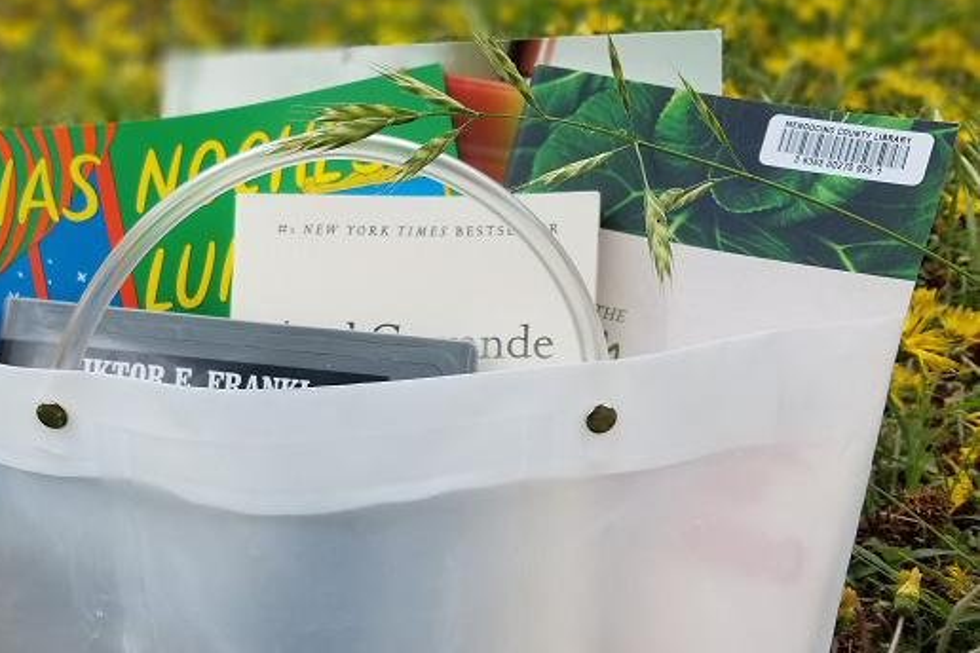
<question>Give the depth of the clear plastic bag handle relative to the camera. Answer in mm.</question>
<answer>688</answer>
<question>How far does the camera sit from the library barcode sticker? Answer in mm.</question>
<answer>740</answer>
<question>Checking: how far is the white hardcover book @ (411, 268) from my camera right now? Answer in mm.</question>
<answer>784</answer>
